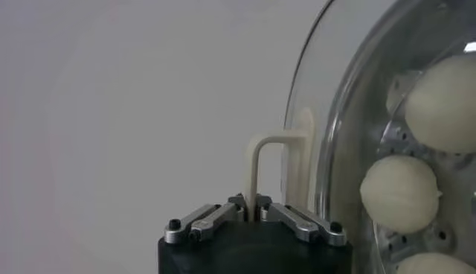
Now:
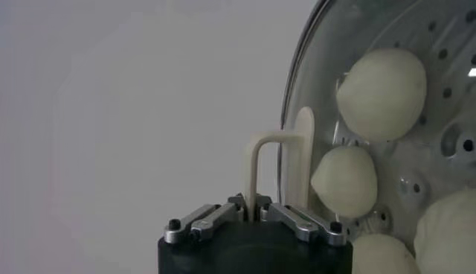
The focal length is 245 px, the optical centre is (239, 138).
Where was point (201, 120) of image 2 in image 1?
[235, 118]
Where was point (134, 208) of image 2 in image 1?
[159, 201]
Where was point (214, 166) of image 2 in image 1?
[243, 166]
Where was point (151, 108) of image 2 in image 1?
[186, 101]
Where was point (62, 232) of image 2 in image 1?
[86, 217]
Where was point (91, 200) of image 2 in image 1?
[116, 188]
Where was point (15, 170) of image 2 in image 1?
[48, 152]
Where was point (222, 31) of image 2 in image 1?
[265, 30]
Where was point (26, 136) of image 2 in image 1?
[61, 119]
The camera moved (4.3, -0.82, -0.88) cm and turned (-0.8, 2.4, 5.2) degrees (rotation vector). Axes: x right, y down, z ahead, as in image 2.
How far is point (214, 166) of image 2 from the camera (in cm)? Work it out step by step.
Match in image 1: (243, 166)
Lens distortion: small
Without the rotation = (243, 166) rotated by (0.8, -2.4, -5.2) degrees = (235, 163)
Parallax in x = 235 - 214 = 21 px
Pixels from centre = 235 - 239 = -4 px
Depth = (focal length * move right - pixels from centre * move ahead) / parallax = (245 * 4.3 - (-4) * (-0.88)) / 21 = (1053.5 - 3.52) / 21 = 1049.98 / 21 = 50.0 cm
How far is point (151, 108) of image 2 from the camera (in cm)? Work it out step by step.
Match in image 1: (186, 101)
Lens distortion: small
Without the rotation = (186, 101) rotated by (0.8, -2.4, -5.2) degrees = (172, 103)
Parallax in x = 172 - 151 = 21 px
Pixels from centre = 172 - 239 = -67 px
Depth = (focal length * move right - pixels from centre * move ahead) / parallax = (245 * 4.3 - (-67) * (-0.88)) / 21 = (1053.5 - 58.96) / 21 = 994.54 / 21 = 47.4 cm
